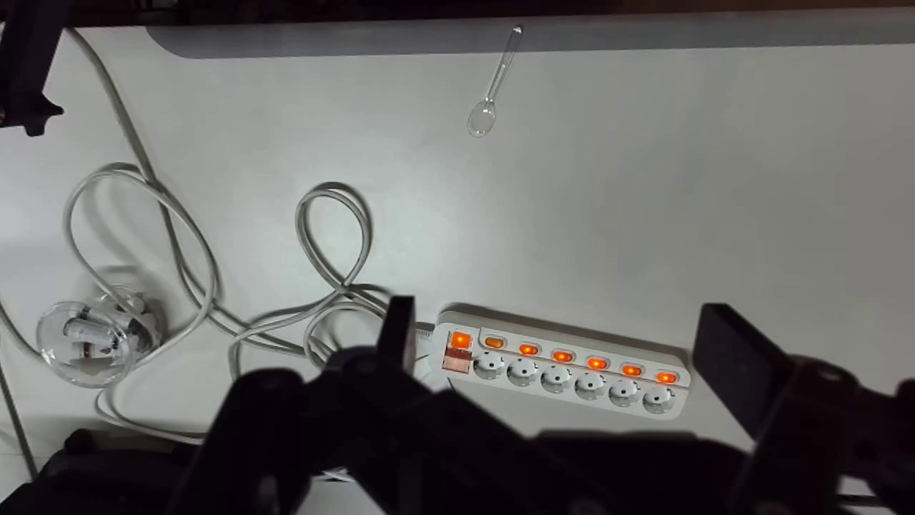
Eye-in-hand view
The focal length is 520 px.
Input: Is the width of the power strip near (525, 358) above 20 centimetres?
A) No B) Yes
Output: A
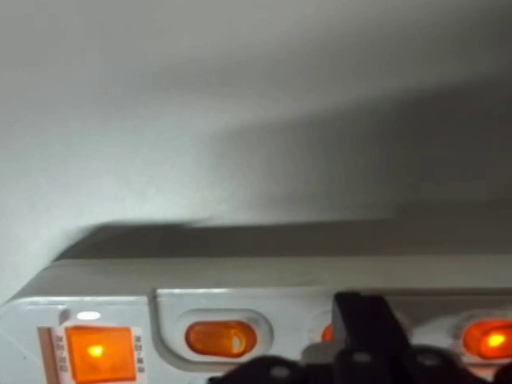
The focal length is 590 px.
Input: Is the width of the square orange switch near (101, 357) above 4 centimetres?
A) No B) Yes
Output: A
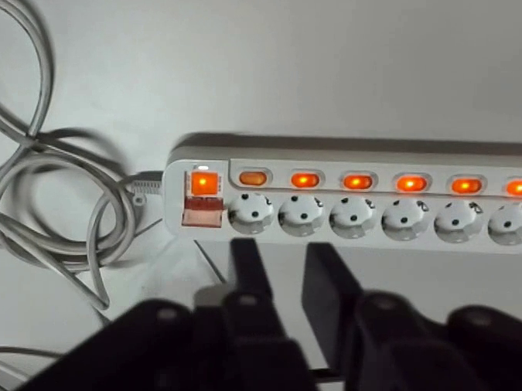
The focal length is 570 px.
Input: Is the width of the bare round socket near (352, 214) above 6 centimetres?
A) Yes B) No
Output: B
